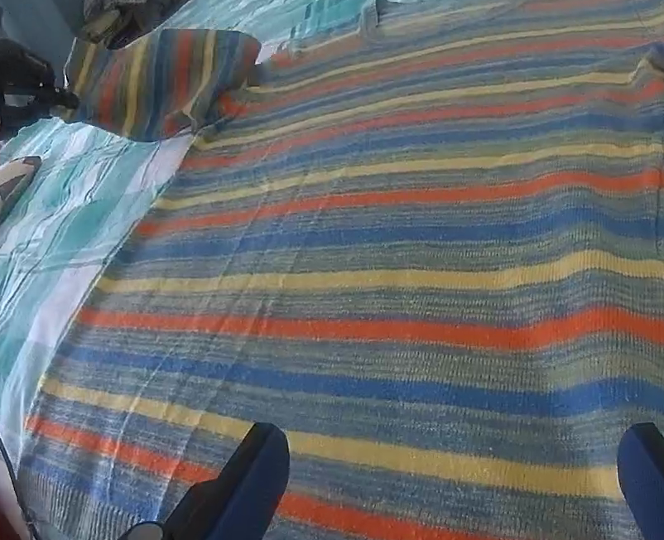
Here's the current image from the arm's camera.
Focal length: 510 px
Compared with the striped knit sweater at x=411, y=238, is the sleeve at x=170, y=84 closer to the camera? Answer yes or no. No
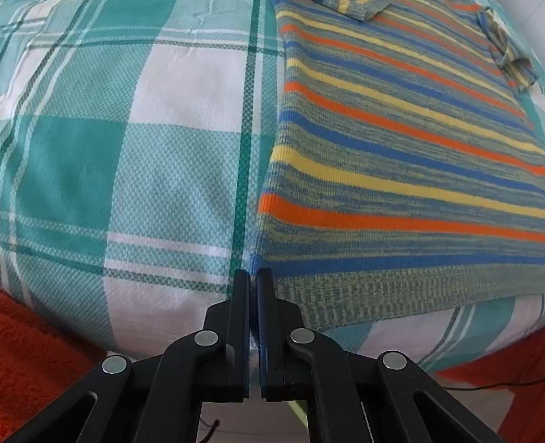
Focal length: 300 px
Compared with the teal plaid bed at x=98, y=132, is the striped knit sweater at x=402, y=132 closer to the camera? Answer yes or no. No
